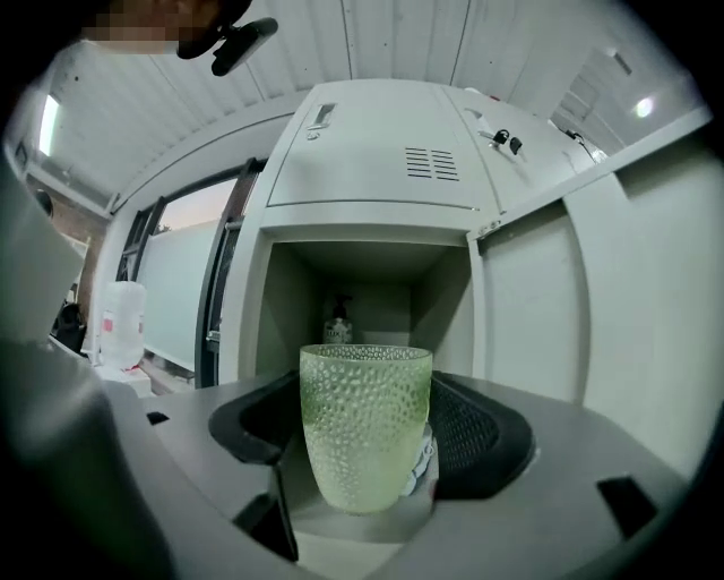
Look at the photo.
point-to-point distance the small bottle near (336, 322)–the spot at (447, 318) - 24 centimeters
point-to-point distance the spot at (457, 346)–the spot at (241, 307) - 28 centimeters
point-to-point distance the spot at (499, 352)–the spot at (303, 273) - 37 centimeters
